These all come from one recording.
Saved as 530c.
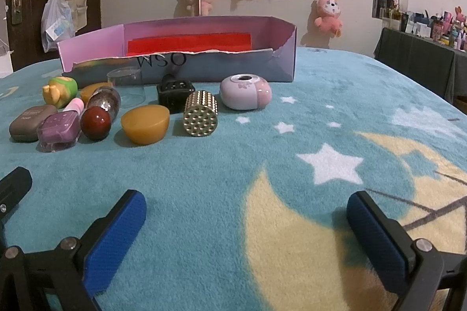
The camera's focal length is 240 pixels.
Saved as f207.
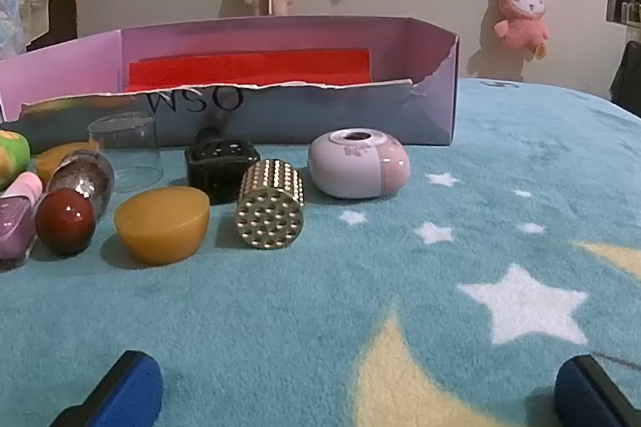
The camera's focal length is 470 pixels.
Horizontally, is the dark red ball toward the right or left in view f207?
left

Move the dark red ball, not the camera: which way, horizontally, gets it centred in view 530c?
right

